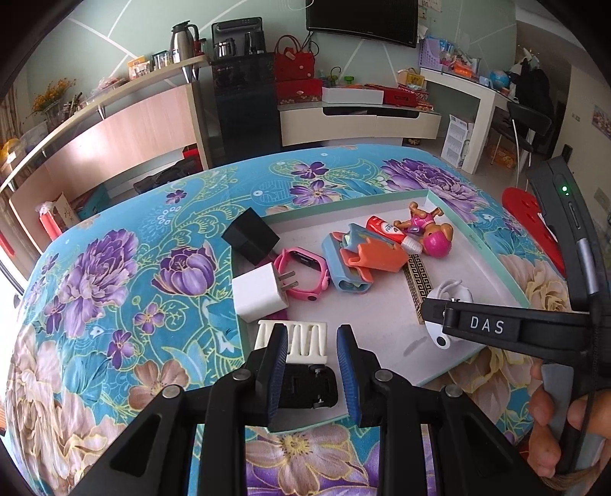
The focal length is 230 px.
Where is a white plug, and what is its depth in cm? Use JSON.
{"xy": [257, 293], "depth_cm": 19.4}
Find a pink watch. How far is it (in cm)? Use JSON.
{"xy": [305, 273], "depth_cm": 25.2}
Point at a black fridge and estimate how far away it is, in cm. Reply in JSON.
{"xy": [244, 102], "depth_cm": 95.9}
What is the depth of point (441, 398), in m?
0.062
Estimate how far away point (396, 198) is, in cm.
31.1
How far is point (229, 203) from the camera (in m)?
0.341
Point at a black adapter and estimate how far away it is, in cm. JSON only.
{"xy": [250, 237], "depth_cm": 23.3}
